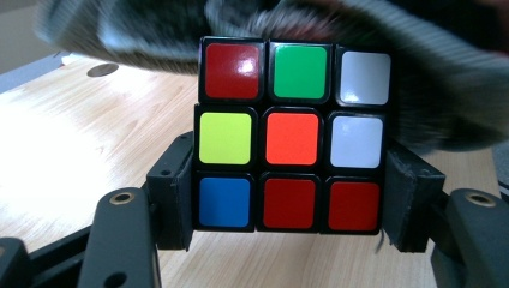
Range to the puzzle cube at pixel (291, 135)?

8.3 cm

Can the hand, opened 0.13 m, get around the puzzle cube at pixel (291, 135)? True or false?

true

